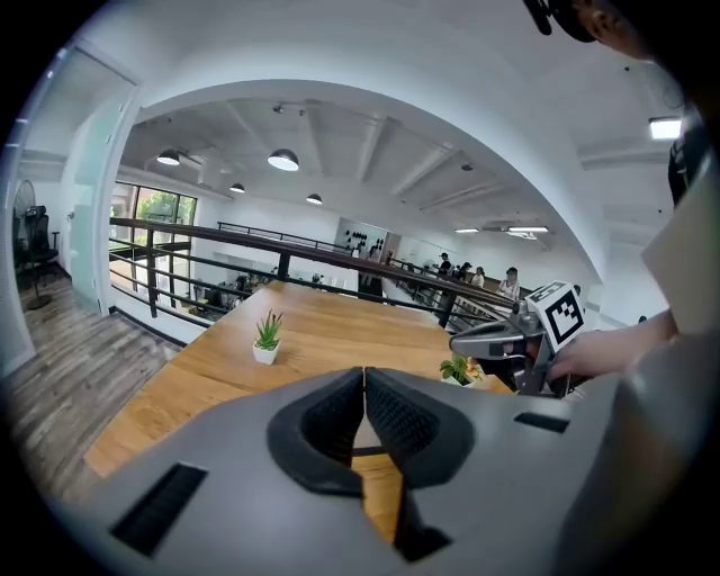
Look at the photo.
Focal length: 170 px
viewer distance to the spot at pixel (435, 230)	5.90 meters
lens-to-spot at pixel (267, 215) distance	5.39 meters
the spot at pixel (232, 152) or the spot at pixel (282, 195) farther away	the spot at pixel (282, 195)
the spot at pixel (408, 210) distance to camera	5.60 meters
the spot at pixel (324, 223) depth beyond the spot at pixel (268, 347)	5.47 meters
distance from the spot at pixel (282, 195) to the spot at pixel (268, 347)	6.22 meters
